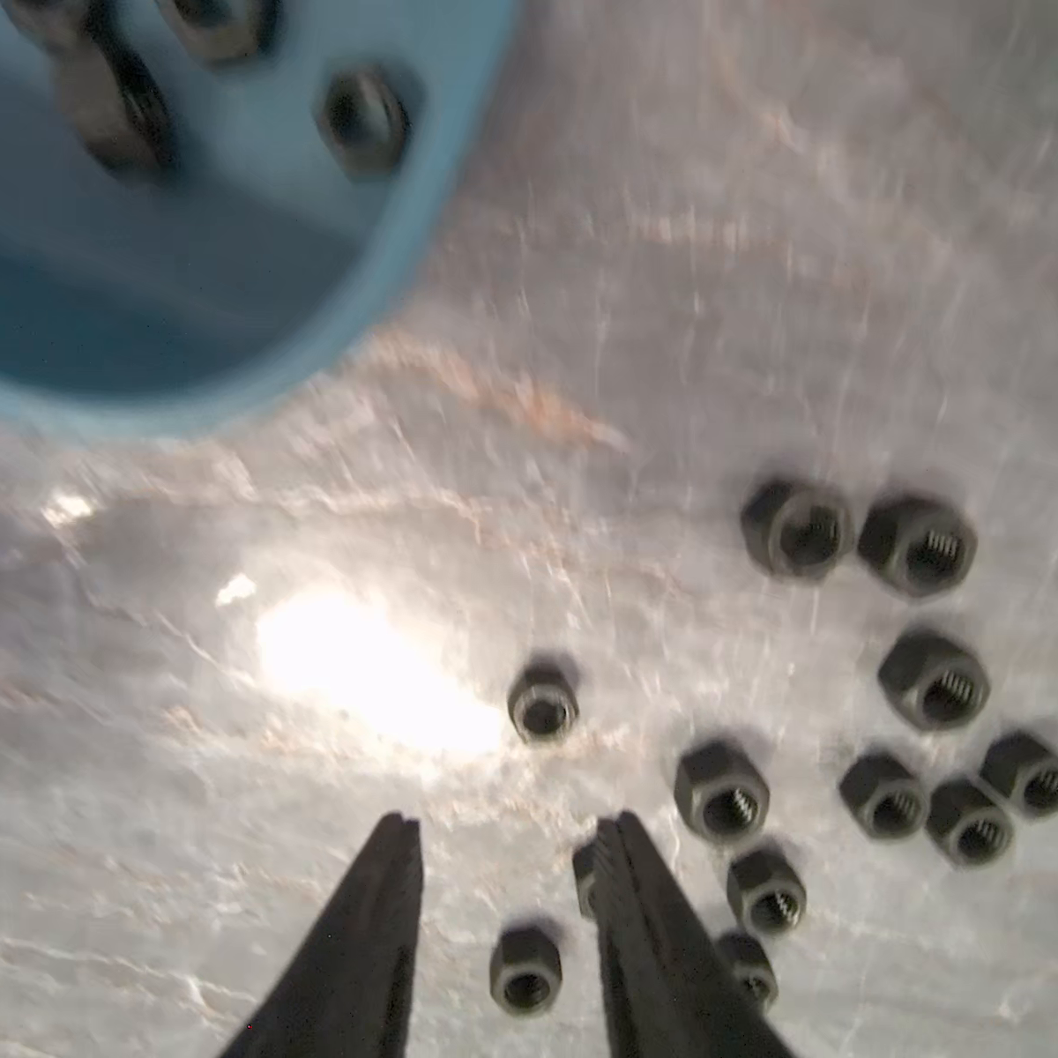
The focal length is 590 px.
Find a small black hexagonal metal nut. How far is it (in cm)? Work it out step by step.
Location: (719, 784)
Edge pixels: (680, 812), (760, 774)
Size in pixels = sqrt((760 - 680)**2 + (812 - 774)**2) = 89 px
Physical size ~ 2.5 cm
Depth = focal length * physical size / size in pixels = 590 * 2.5 / 89 = 16.6 cm
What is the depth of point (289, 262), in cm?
13.9
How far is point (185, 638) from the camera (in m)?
0.163
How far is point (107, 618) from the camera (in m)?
0.160
